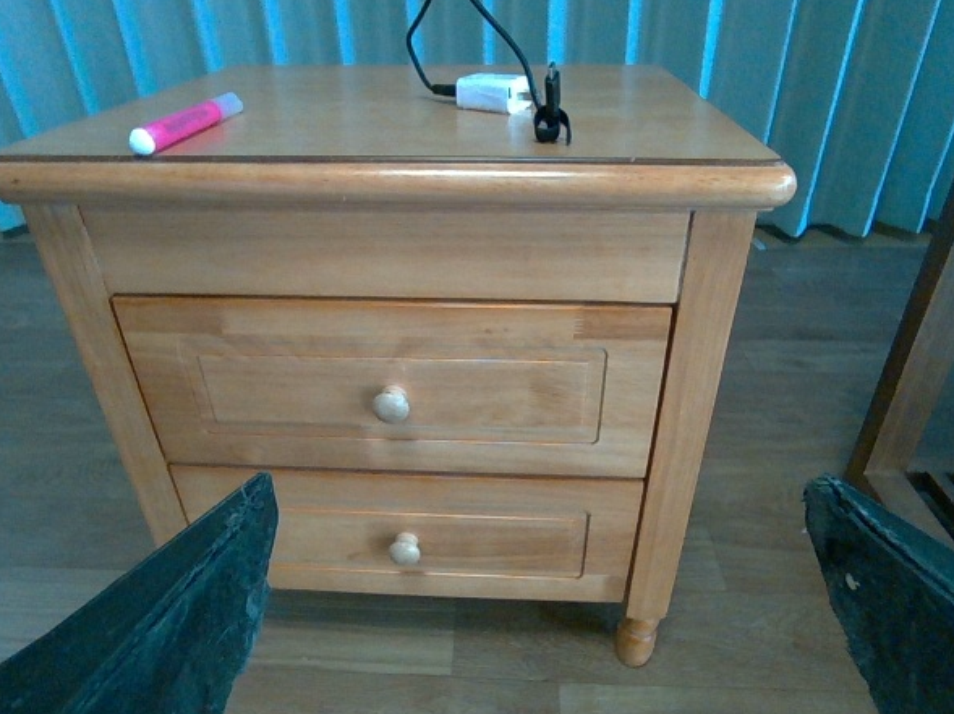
Q1. If the round knob at [405, 554] stays put and the marker at [169, 130] is nudged sideways toward it, is the marker at [169, 130] nudged left or right?
A1. Right.

Q2. Claim one: the round knob at [405, 554] sits left of the marker at [169, 130]. Claim two: the round knob at [405, 554] sits right of the marker at [169, 130]. Which claim is false, the second claim or the first claim?
A2. The first claim.

